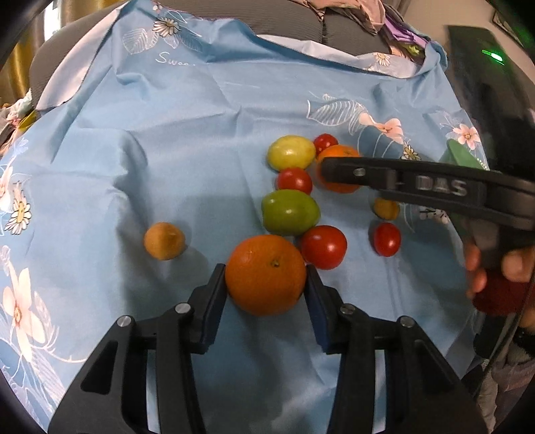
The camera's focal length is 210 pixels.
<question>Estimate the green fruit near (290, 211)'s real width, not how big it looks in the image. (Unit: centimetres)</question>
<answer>4.0 cm wide.</answer>
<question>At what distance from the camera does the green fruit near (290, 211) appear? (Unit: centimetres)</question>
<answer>It's roughly 13.1 cm from the lens.</answer>
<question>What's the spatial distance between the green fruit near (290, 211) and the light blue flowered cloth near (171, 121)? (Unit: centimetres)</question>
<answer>They're about 13.3 cm apart.</answer>
